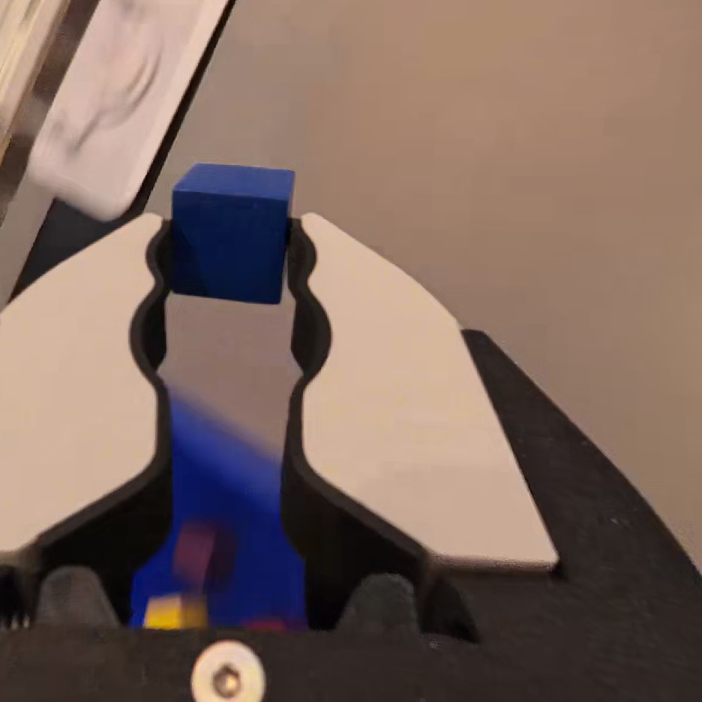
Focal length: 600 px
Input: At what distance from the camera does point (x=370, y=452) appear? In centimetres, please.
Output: Approximately 7.9 cm.
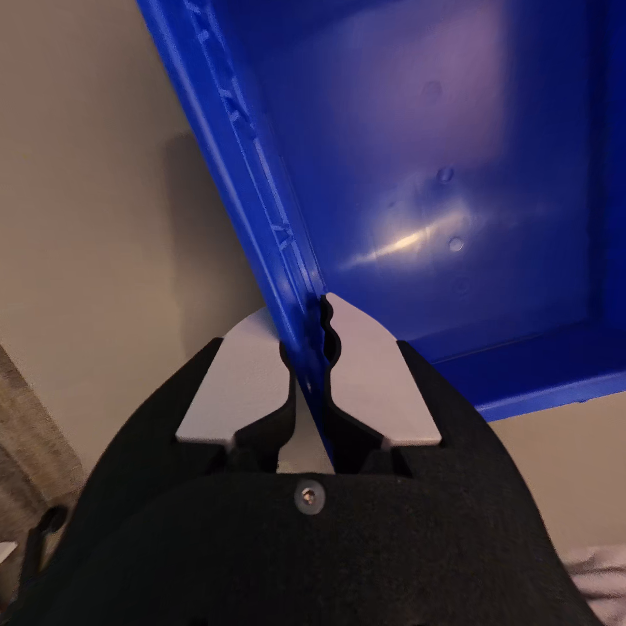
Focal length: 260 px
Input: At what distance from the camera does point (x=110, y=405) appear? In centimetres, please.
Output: Approximately 23.2 cm.
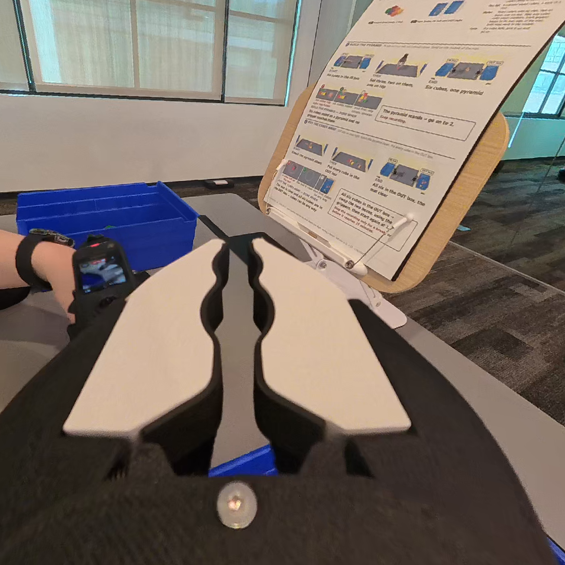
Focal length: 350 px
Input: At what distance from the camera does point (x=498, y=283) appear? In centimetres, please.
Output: Approximately 243.5 cm.
